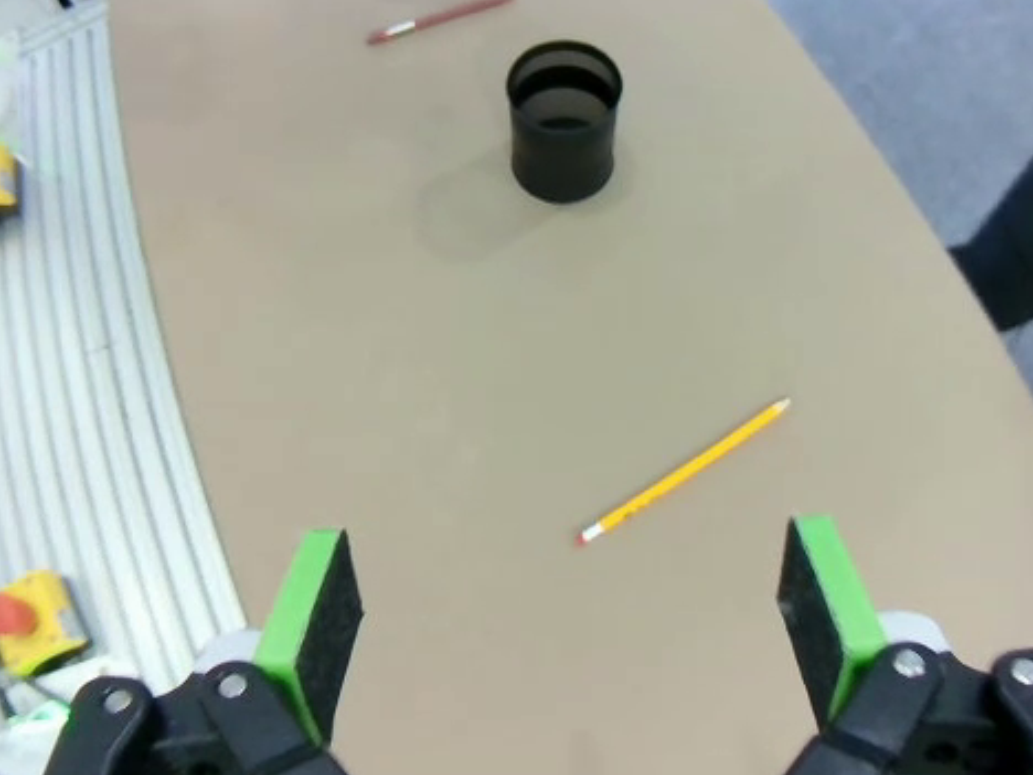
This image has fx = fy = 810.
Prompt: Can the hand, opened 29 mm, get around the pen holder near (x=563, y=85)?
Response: Nope.

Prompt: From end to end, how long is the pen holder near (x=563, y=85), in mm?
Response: 121 mm.

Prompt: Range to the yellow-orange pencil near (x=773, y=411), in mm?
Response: 555 mm.

